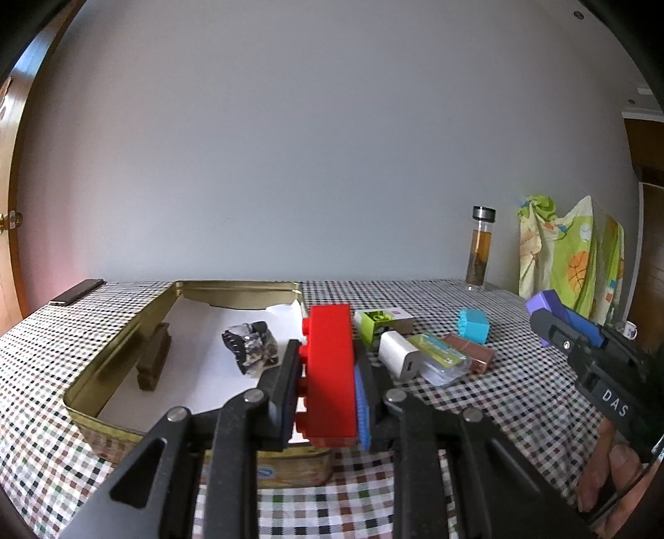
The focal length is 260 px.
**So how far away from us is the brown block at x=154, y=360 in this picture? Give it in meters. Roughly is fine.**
About 0.19 m.

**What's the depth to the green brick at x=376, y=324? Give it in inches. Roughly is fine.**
About 11 in.

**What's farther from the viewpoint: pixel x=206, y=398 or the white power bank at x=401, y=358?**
The white power bank at x=401, y=358.

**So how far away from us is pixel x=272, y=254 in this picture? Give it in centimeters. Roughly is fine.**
About 55 cm.

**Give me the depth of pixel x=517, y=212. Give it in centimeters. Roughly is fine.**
About 64 cm.

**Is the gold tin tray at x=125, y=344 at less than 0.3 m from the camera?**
Yes.

